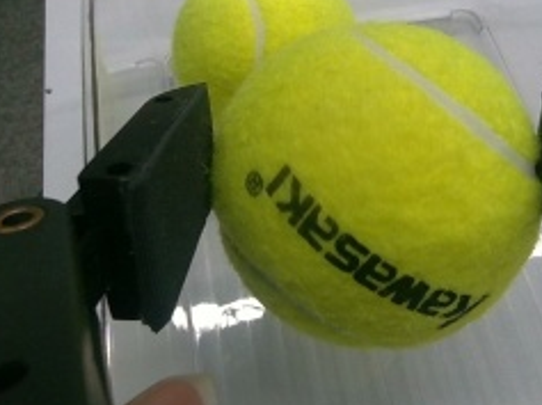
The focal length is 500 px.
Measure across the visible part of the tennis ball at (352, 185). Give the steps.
Physical size ≈ 6.6 cm
Edges: (213, 185), (540, 185)
Size in pixels = 540 − 213 = 327 px
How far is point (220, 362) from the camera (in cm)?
16.0
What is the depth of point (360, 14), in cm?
23.2
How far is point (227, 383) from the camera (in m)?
0.157
